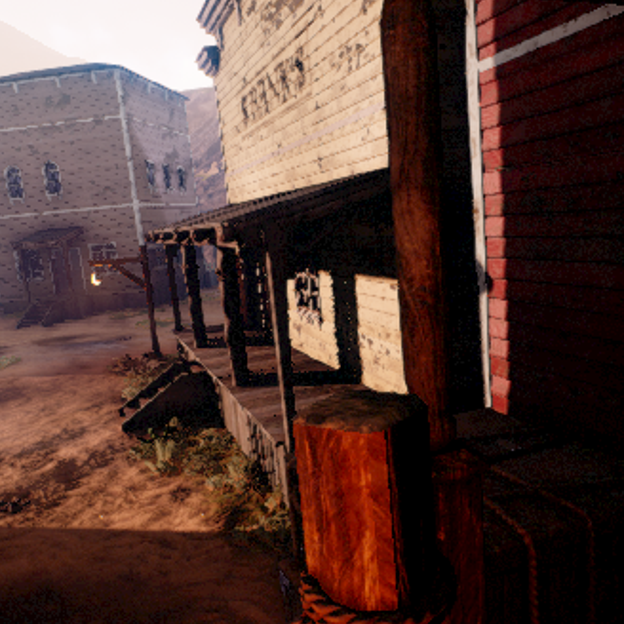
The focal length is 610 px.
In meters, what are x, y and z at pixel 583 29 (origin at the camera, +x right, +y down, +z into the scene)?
(2.16, -2.24, 4.84)

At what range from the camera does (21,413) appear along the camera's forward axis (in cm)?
1377

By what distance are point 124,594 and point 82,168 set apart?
26543 mm

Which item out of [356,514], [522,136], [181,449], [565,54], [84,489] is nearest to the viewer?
[356,514]

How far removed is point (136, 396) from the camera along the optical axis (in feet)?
42.1

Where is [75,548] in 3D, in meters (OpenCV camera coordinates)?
(-2.88, 2.90, 7.46)

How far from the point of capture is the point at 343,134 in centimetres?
915

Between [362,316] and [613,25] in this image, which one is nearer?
[613,25]

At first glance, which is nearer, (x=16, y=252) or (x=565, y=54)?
(x=565, y=54)

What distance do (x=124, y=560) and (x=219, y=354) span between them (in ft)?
20.9

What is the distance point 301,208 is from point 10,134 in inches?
1084

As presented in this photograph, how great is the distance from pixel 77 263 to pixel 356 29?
110 feet

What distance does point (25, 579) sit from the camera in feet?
22.6

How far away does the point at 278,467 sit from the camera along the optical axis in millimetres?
7952

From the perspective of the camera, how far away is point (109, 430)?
11.9m

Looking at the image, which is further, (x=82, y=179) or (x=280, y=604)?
(x=82, y=179)

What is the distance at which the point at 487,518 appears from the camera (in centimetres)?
365

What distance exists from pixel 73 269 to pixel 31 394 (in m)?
23.9

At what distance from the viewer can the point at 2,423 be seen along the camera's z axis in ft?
43.2

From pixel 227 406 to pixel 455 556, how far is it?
342 inches

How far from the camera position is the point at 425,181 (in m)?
2.33

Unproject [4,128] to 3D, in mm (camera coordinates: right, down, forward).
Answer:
(-14536, -8659, 29791)

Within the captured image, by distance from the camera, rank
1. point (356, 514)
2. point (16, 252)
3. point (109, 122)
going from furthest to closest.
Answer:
point (16, 252)
point (109, 122)
point (356, 514)
